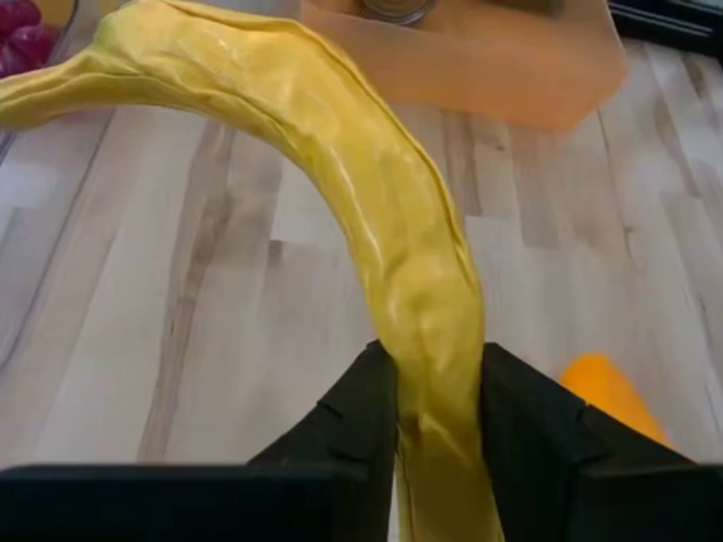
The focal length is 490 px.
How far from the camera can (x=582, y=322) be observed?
1.048 ft

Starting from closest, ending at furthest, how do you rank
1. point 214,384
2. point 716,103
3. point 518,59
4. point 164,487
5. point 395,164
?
point 164,487
point 395,164
point 214,384
point 518,59
point 716,103

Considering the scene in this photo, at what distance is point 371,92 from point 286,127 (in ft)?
0.061

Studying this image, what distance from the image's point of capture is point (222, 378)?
26.5 centimetres

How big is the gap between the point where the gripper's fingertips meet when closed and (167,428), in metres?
0.190

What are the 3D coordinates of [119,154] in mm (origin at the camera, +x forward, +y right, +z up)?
(325, -155, 75)

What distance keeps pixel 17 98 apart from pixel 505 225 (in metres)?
0.298

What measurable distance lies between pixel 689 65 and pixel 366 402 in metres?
0.615

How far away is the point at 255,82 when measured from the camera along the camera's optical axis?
10.0cm

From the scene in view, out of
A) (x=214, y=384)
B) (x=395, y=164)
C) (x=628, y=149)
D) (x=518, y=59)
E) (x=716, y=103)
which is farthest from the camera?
(x=716, y=103)

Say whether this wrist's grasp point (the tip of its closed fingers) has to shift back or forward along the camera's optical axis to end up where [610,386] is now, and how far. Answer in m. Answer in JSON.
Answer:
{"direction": "forward", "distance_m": 0.145}

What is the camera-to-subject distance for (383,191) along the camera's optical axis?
9.4 centimetres

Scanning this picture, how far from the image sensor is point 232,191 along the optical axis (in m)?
0.325

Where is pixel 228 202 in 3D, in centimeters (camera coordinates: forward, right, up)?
(32.0, -8.5, 4.4)

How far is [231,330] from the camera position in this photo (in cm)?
27.9

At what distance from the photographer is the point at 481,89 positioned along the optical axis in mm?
379

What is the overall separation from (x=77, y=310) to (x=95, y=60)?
19.9cm

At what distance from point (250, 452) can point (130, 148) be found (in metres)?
0.212

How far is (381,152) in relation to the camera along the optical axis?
95 millimetres

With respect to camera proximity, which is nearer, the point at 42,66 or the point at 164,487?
the point at 164,487

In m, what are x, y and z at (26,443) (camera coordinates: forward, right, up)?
(0.236, -0.156, -0.081)

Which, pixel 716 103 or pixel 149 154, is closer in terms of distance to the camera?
pixel 149 154

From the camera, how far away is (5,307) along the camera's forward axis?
10.46 inches

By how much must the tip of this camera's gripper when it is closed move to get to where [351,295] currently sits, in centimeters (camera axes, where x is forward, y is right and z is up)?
(19.3, -2.3, 0.5)

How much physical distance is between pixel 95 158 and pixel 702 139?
1.692ft

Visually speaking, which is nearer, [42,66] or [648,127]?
[42,66]

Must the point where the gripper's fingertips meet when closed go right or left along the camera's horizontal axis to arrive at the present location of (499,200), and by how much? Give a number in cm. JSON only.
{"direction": "right", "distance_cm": 8.6}
